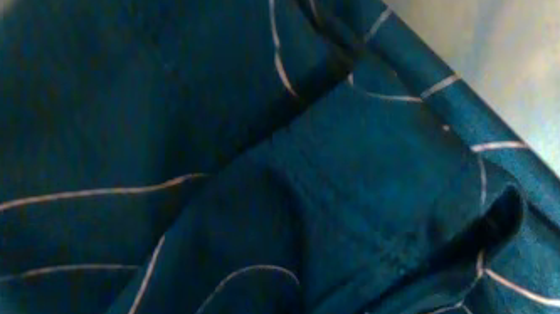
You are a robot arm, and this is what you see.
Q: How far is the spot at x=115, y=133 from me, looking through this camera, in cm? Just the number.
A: 9.4
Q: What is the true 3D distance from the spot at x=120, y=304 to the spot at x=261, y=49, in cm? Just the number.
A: 5.2
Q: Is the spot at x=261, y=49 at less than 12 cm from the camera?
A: yes
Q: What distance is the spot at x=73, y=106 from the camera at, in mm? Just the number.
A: 94
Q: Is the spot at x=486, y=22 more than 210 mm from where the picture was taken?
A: no
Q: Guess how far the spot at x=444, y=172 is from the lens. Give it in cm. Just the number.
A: 8.8
